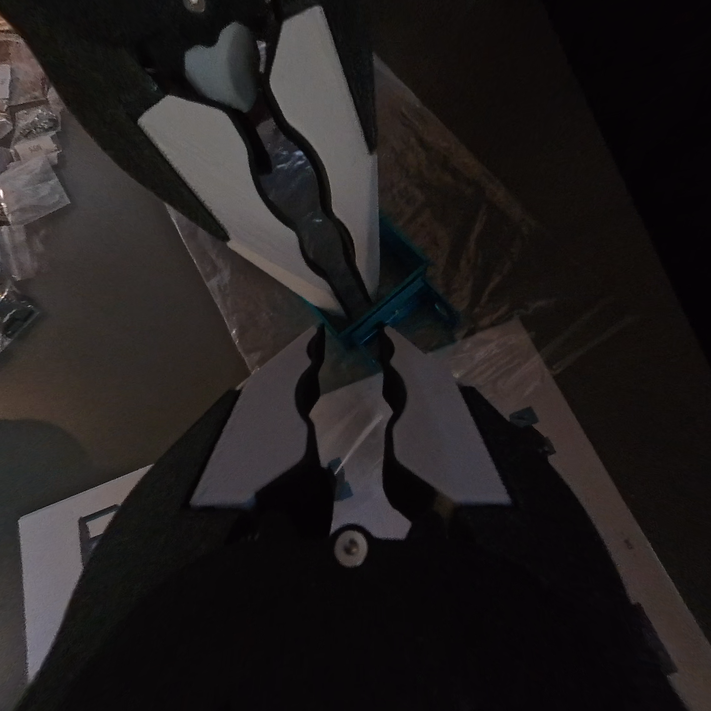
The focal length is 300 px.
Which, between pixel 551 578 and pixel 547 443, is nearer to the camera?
pixel 551 578

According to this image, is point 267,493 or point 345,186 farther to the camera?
point 345,186

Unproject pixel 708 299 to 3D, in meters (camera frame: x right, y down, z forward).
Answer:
(0.163, -0.026, 0.138)

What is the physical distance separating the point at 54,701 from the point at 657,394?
0.665 feet

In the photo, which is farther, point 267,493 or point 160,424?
point 160,424

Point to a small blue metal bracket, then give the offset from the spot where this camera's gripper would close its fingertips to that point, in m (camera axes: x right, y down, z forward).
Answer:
(388, 307), offset (0.016, -0.008, -0.012)

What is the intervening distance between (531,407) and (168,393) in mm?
191

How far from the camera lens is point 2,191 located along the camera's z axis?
215mm

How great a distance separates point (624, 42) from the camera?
0.496 ft

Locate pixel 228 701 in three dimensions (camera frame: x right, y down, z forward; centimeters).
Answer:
(-1.6, 4.3, 3.7)

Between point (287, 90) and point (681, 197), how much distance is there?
0.180 m

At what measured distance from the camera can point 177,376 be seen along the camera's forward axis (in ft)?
0.560

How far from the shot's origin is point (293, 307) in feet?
0.561

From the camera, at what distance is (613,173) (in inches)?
6.40

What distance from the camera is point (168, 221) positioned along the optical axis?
197 millimetres

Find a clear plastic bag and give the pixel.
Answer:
(481, 215)

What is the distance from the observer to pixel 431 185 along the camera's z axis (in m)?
0.177

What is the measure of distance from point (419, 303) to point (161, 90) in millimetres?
124

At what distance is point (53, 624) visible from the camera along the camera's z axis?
0.148 metres
